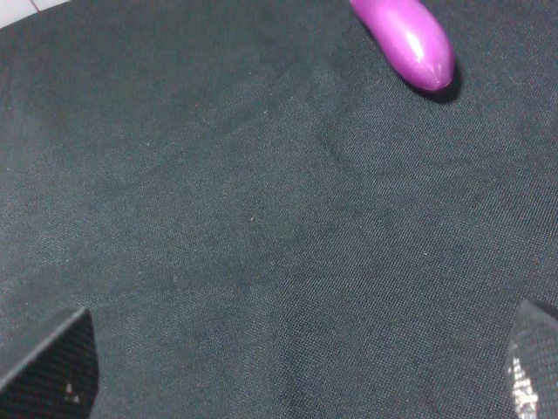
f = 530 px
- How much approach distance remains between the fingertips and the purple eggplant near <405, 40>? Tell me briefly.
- Around 356 mm forward.
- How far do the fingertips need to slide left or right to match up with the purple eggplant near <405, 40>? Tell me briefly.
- 99 mm to the right, approximately.
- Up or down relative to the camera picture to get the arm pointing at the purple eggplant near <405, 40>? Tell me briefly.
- Up from the camera's view.
